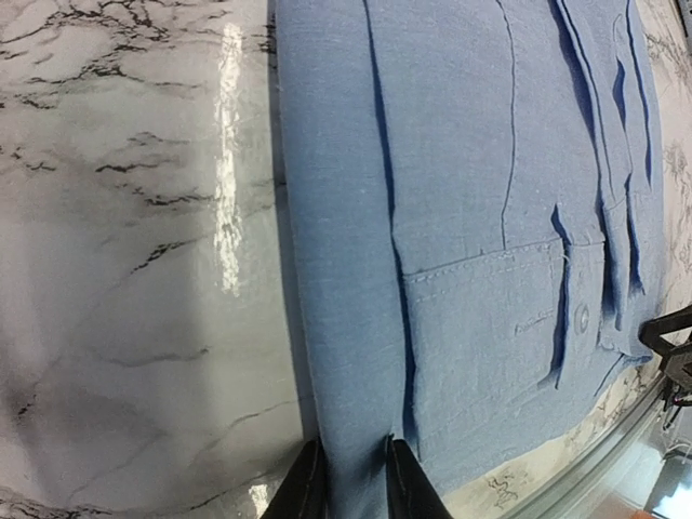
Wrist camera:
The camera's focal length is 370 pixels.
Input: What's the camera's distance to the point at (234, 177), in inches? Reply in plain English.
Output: From the lens, the point at (234, 177) is about 3.0 in away.
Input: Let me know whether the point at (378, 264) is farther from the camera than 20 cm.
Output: no
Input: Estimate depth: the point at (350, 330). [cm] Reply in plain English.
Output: Along the camera's viewing axis, the point at (350, 330) is 8.0 cm out.
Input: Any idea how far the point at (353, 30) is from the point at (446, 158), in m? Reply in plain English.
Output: Straight-line distance, the point at (353, 30) to the point at (446, 158): 0.040 m.
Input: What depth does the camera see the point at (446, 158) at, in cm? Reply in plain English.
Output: The distance from the camera to the point at (446, 158) is 8.9 cm.
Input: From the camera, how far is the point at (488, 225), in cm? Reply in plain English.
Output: The camera sees the point at (488, 225) at a depth of 9.8 cm.
